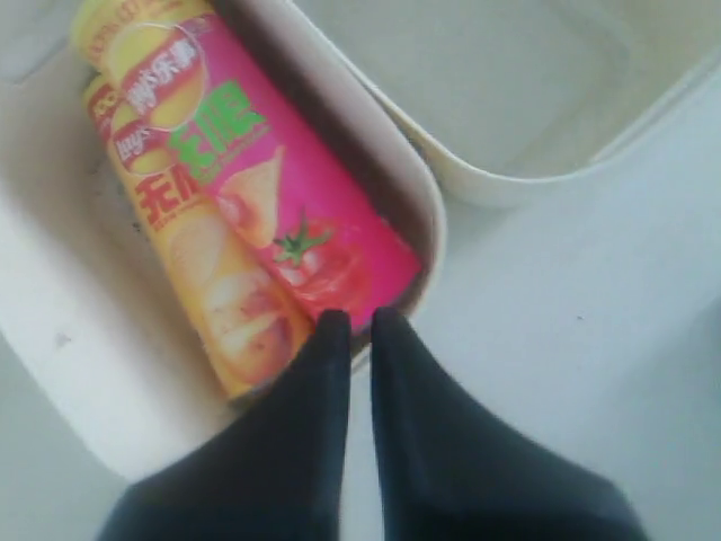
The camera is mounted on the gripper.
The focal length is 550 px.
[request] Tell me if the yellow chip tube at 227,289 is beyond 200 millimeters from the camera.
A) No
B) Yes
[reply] B)
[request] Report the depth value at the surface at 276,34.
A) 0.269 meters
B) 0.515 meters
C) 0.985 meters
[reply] A)
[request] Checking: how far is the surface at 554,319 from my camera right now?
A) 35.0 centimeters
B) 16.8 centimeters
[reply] A)
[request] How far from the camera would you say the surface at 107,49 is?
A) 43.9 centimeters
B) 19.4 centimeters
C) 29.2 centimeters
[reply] C)
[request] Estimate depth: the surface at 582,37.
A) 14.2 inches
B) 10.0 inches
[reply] A)
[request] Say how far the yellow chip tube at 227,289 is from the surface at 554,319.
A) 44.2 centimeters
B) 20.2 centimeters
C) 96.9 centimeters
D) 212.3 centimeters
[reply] B)
